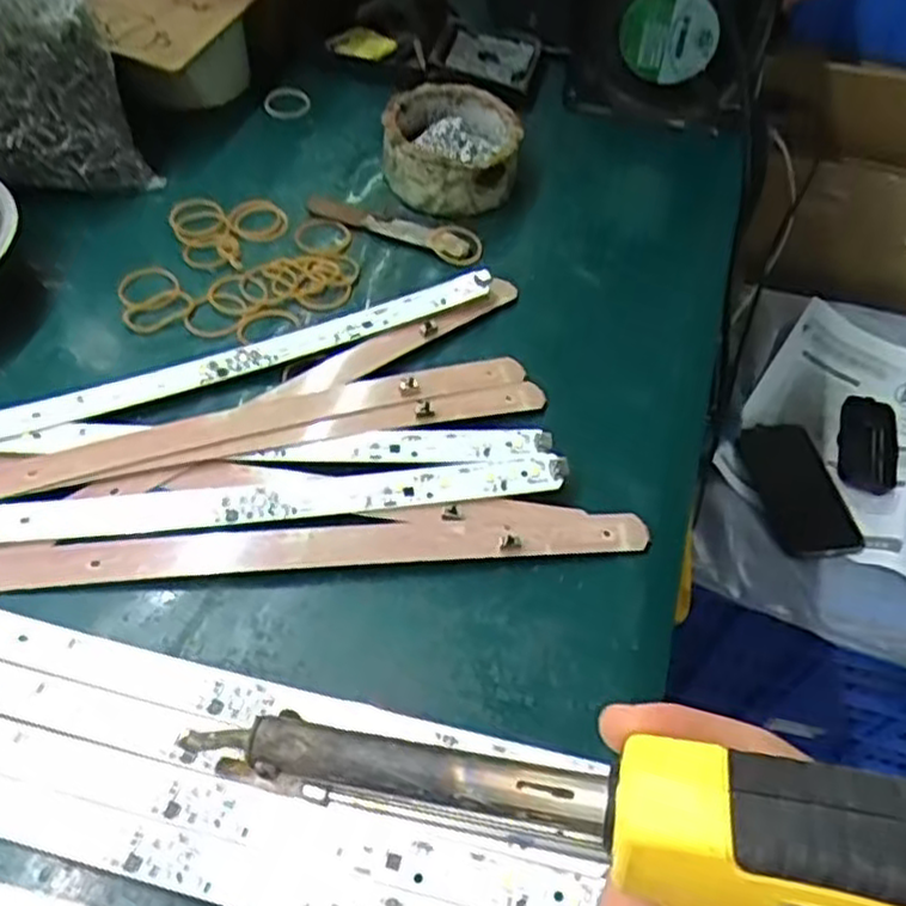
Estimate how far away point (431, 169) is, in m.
0.482
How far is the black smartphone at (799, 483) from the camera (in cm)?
80.9
